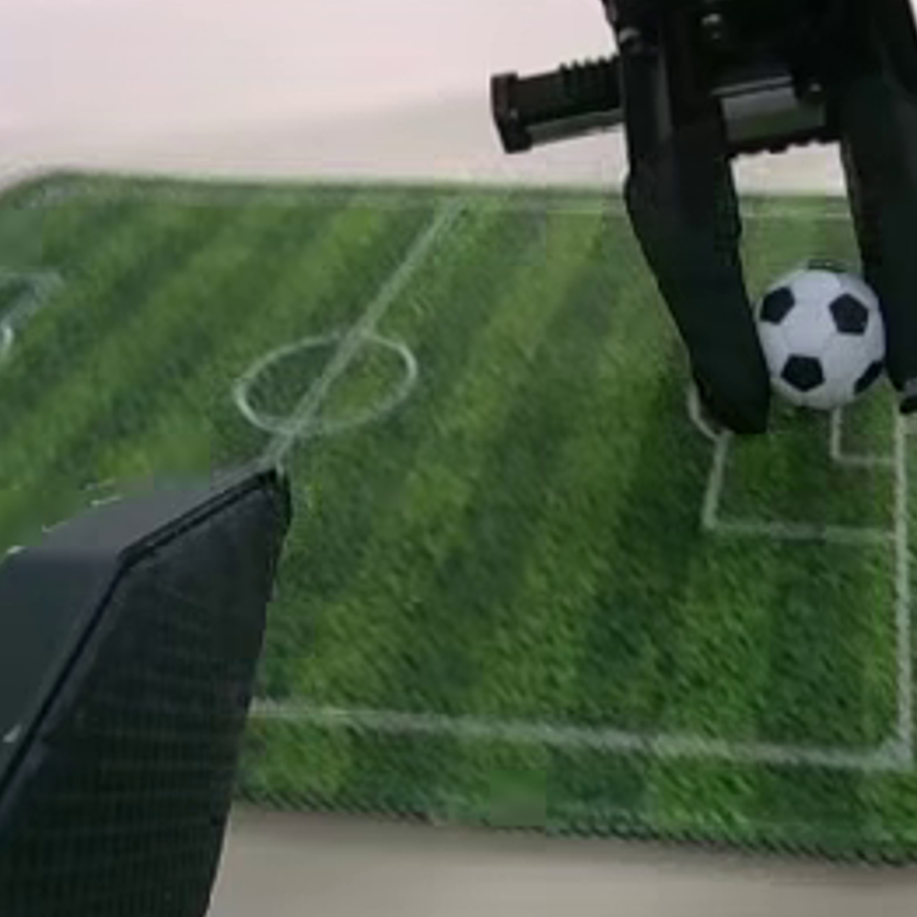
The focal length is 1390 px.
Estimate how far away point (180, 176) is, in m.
0.352
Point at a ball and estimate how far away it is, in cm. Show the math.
Location: (824, 341)
Opposite edges: (820, 267), (820, 411)
Size in the image = 411 - 267 = 144 px
Physical size ≈ 2.4 cm
Distance = focal length × physical size / size in the image = 1390 × 2.4 / 144 = 23.2 cm
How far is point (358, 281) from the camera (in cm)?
29.2
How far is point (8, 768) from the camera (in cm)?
6.2
